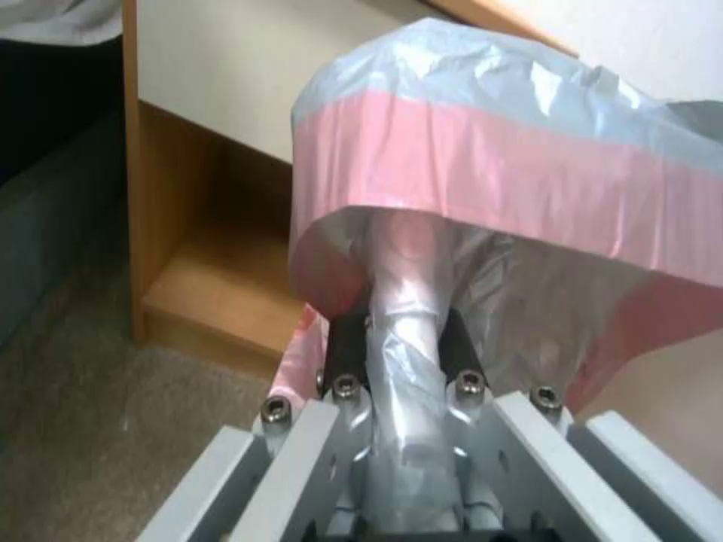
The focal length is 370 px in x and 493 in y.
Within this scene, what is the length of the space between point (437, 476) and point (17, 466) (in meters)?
0.519

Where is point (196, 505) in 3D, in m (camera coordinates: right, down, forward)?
(-0.033, 0.034, 0.073)

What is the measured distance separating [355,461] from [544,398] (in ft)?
0.172

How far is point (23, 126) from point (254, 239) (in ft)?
1.056

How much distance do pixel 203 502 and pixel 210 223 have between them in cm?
60.7

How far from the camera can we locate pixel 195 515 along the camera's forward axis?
0.071 m

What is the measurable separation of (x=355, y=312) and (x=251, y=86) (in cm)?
28.3

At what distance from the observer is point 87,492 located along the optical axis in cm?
40.7

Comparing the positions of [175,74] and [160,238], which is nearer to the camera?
[175,74]

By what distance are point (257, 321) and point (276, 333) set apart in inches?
1.26

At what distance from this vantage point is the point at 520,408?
87 mm

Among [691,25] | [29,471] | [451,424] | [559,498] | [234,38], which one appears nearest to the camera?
[559,498]

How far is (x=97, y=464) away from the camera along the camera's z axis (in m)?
0.426

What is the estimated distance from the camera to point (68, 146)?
0.455 meters

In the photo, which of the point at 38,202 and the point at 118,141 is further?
the point at 118,141

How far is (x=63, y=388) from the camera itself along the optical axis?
0.462 m

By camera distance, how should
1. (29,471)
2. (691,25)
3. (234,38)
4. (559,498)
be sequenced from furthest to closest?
(691,25), (29,471), (234,38), (559,498)

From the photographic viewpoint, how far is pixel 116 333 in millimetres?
527

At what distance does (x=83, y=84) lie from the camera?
17.28 inches

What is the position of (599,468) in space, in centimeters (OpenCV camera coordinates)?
(5.3, 3.2, 8.1)

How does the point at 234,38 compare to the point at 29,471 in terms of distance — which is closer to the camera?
the point at 234,38

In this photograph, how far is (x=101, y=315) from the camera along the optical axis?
0.533 metres

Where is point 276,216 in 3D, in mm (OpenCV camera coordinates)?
(-164, -85, 701)
